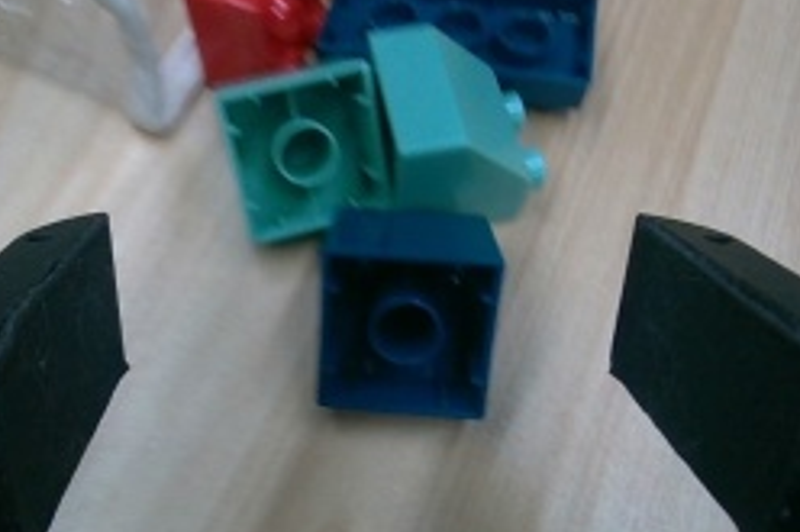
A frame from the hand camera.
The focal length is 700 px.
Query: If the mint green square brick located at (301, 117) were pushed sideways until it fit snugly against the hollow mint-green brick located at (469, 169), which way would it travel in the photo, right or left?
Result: right
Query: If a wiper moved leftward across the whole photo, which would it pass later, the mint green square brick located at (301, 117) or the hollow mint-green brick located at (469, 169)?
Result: the mint green square brick
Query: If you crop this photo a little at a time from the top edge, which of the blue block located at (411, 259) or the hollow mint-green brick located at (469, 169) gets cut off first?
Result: the hollow mint-green brick
